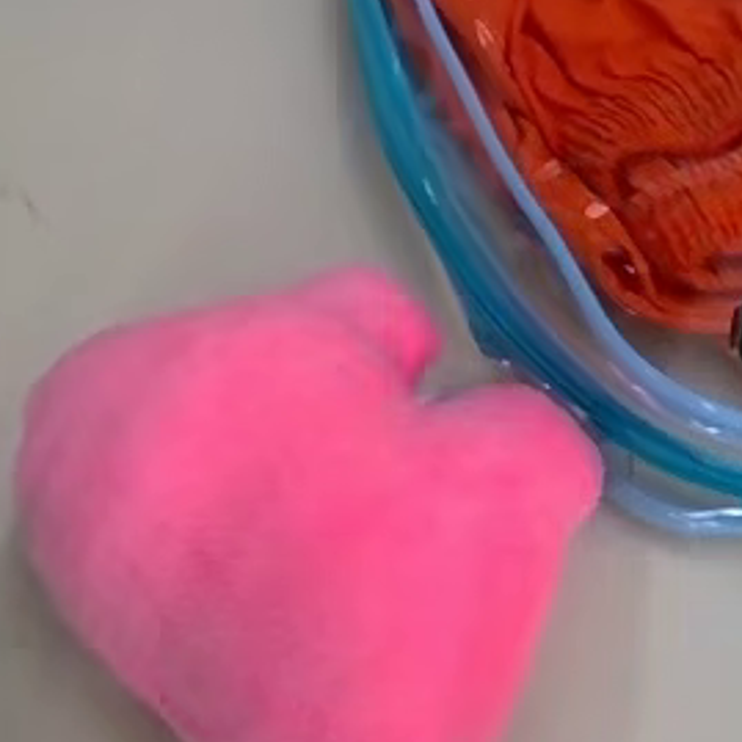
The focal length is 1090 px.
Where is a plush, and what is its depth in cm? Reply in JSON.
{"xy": [310, 555], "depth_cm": 16.9}
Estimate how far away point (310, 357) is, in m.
0.19
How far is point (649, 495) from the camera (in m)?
0.22
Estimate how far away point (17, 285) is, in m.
0.27
